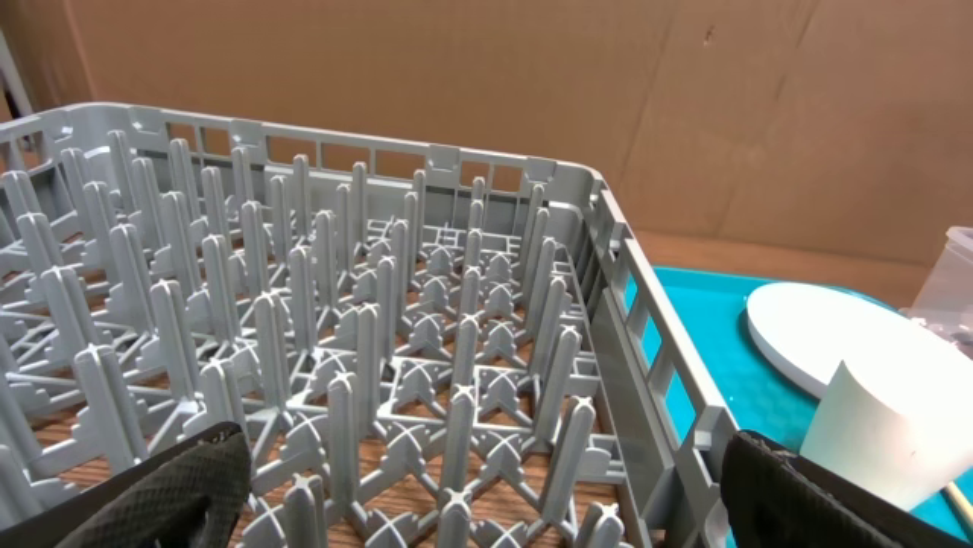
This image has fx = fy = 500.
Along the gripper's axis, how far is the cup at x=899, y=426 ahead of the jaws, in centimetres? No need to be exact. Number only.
11
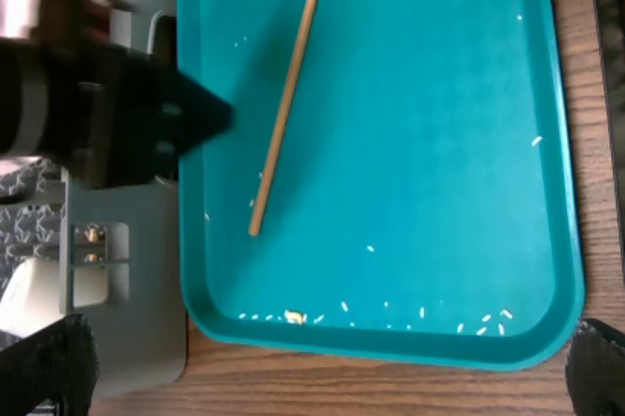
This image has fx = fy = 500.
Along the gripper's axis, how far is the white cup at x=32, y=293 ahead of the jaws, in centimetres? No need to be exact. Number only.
22
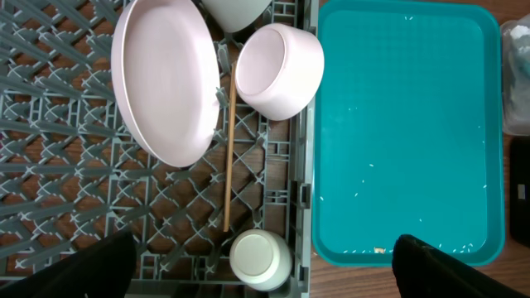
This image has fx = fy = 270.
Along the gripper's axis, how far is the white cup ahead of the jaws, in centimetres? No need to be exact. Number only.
14
